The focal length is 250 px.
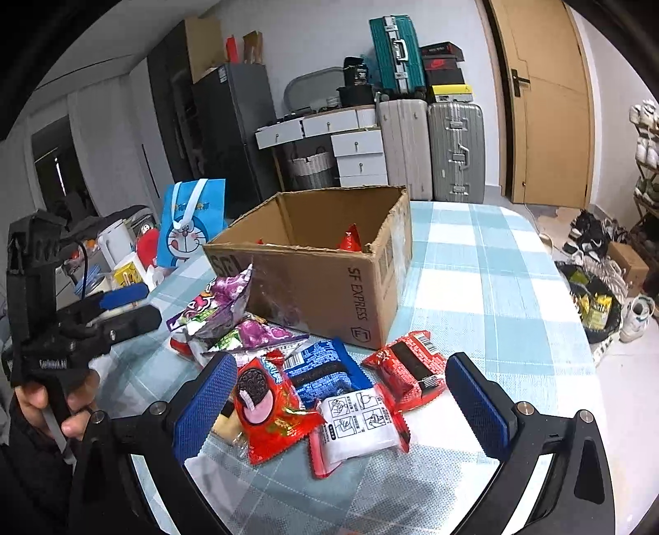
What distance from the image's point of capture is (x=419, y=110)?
1.382m

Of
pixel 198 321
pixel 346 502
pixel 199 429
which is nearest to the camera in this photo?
pixel 199 429

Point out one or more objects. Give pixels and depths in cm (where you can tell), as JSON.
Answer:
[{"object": "blue packet", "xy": [325, 370], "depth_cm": 21.2}, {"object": "red Oreo packet", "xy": [268, 407], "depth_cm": 16.4}, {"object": "white-and-red packet", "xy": [358, 424], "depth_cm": 17.0}, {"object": "white kettle", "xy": [117, 243]}, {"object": "blue Doraemon bag", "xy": [191, 222], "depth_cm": 65.0}, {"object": "open cardboard box", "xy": [329, 288], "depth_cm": 22.7}]

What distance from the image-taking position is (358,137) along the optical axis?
66.32 inches

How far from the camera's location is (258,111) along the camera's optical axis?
190.3 cm

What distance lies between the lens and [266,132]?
1.841 m

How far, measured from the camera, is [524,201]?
173.0 cm

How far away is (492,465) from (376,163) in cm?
196.1

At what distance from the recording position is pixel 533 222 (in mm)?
1470

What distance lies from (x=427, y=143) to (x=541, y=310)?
5.455 feet

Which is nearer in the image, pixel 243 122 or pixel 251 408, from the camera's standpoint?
pixel 251 408

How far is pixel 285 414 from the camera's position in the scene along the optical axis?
162mm

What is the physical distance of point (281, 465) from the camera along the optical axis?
170 millimetres

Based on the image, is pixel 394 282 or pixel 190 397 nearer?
pixel 190 397

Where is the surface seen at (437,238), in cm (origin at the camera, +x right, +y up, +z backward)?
(17.1, 8.2, -42.7)

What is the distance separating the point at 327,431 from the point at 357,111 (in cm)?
198.9

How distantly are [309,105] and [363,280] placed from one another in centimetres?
247.7

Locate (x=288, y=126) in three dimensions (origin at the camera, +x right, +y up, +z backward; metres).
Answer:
(-0.439, 1.304, -1.759)
